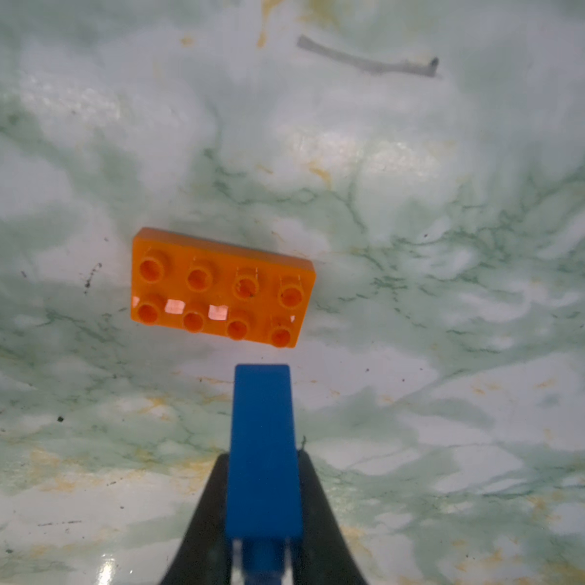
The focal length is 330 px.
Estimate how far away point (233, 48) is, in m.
0.094
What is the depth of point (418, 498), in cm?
18.5
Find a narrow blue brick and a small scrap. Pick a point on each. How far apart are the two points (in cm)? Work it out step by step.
Narrow blue brick: pixel (261, 445), depth: about 7.4 cm
Small scrap: pixel (365, 64), depth: about 9.6 cm
Offset in the image plane: about 10.0 cm
Depth offset = 9.6 - 7.4 = 2.2 cm
Total distance = sqrt(offset in the image plane^2 + depth offset^2) = sqrt(10.0^2 + 2.2^2) = 10.2 cm
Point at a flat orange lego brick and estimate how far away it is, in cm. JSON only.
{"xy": [222, 288], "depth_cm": 11.4}
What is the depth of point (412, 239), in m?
0.119
